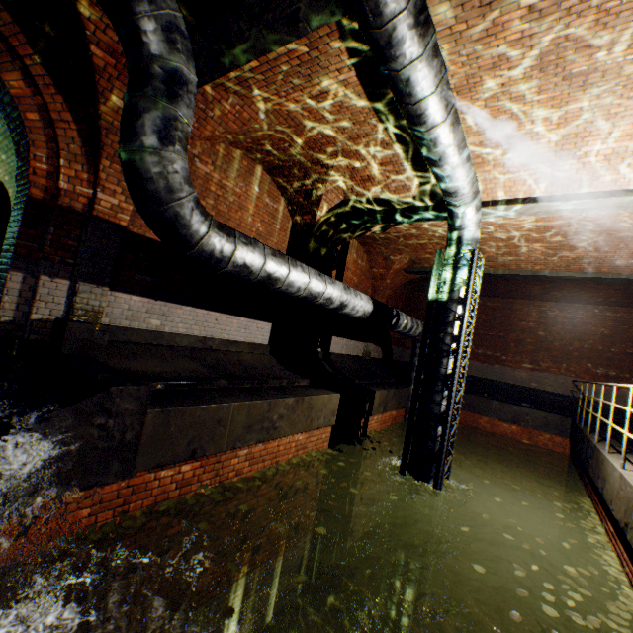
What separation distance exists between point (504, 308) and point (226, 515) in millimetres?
14703

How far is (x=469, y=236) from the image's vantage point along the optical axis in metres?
6.24

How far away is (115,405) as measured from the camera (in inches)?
126

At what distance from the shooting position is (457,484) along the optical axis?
1252 cm

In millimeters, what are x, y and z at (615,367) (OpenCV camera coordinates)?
(11477, 1954, 12141)

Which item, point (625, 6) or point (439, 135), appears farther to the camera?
point (439, 135)

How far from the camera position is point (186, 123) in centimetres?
312

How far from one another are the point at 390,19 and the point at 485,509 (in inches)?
574

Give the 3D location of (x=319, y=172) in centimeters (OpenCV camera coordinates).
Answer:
(8, -315, 692)

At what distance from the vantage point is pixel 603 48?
135 inches

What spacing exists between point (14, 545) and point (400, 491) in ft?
18.3

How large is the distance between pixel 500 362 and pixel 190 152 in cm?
1449

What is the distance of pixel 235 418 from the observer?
15.0 ft

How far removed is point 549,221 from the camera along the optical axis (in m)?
7.20

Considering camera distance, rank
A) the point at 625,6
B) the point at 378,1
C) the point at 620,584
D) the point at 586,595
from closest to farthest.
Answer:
1. the point at 378,1
2. the point at 625,6
3. the point at 620,584
4. the point at 586,595

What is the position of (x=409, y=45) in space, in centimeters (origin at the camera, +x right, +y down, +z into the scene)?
(91, -264, 307)

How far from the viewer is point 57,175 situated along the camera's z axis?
443 centimetres

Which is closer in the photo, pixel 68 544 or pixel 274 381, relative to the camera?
pixel 68 544

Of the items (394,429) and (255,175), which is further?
(394,429)

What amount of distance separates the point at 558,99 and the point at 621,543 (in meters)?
6.18

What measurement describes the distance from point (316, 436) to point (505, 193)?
603 centimetres

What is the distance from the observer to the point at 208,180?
6.32m

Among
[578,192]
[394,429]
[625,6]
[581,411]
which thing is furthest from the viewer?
[581,411]
